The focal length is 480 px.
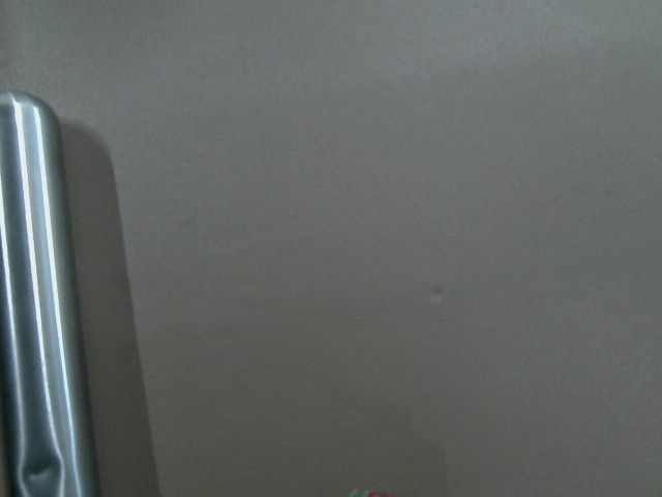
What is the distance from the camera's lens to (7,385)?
5.64 inches

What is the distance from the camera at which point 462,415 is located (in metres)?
0.162

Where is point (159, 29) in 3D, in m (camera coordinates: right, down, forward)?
(-0.060, -0.078, 0.169)

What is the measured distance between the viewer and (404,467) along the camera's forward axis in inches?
6.31

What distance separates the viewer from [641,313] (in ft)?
0.539

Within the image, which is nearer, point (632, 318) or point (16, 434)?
point (16, 434)

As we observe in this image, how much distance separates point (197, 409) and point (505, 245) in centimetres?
11.8

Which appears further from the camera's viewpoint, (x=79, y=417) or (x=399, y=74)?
(x=399, y=74)

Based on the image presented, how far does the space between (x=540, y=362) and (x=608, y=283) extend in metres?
0.036

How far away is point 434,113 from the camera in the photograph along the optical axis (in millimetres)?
168

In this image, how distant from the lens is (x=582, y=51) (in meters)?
0.170

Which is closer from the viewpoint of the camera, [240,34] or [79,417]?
[79,417]

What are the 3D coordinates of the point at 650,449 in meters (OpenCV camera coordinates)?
(0.108, 0.067, 0.161)

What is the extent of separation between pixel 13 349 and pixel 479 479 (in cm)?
15.3

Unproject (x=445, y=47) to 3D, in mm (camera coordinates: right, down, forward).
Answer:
(40, -72, 170)

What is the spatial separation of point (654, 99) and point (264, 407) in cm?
17.3

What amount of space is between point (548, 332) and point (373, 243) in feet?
0.219

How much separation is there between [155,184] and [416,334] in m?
0.103

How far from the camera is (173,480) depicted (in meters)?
0.159

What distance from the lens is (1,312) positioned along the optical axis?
0.476 ft

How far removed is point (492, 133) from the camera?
0.551 ft
